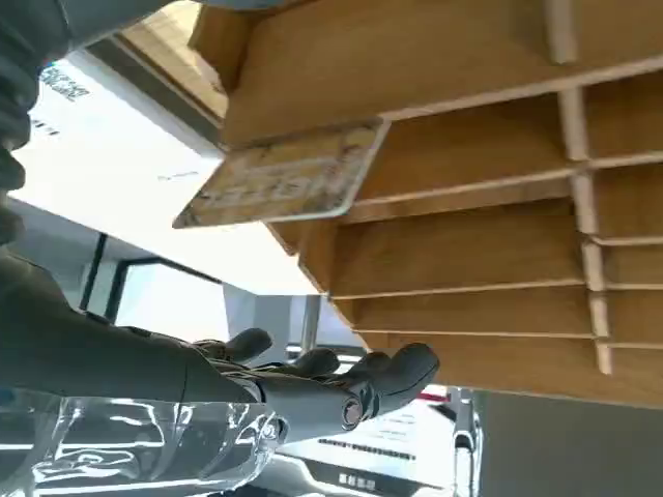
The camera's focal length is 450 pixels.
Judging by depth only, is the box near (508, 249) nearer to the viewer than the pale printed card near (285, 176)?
nope

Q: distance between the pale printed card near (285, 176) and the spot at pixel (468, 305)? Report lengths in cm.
Straight line: 11.0 centimetres.

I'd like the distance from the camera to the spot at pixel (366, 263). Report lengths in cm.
About 19.4 centimetres.

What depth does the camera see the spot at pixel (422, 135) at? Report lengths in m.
It's roughly 0.146 metres from the lens.

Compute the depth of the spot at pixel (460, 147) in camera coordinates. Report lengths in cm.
13.6 centimetres.

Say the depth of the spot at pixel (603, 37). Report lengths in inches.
Somewhere near 3.7 inches.

